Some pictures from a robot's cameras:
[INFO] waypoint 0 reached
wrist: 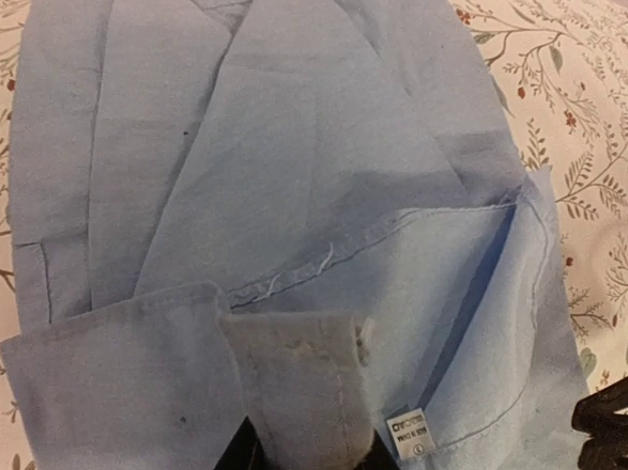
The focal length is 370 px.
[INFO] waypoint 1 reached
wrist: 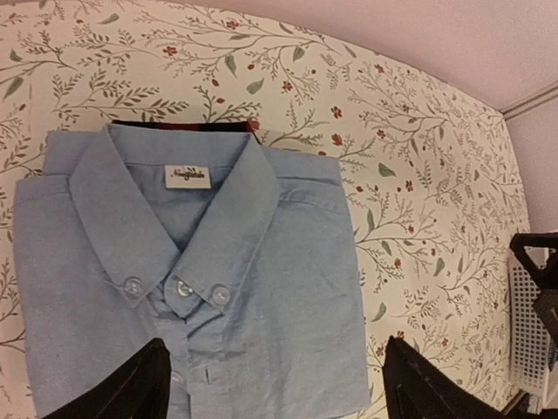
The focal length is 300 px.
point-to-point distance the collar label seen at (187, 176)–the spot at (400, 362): 7 inches
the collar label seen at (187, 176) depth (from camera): 8 inches
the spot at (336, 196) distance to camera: 10 inches
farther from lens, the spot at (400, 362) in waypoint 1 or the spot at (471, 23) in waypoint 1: the spot at (471, 23) in waypoint 1
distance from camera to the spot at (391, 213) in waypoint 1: 14 inches
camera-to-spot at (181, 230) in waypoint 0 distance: 5 inches
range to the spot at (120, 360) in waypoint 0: 5 inches
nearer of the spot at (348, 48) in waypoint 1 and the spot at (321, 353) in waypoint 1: the spot at (321, 353) in waypoint 1
